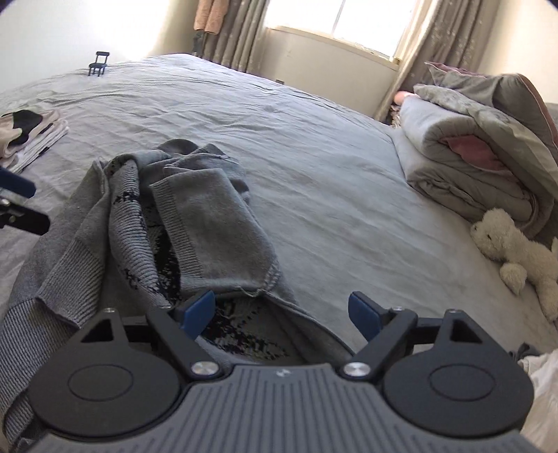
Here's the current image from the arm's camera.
Q: distance from camera to the point at (297,156)? Don't use digits.
A: fifty-two centimetres
Q: how far away is the point at (175,251) from the camera in this shot
Don't use digits.
A: twenty-one centimetres
Q: Is it the point at (338,221) or the point at (403,142) that's farther from the camera?
A: the point at (403,142)
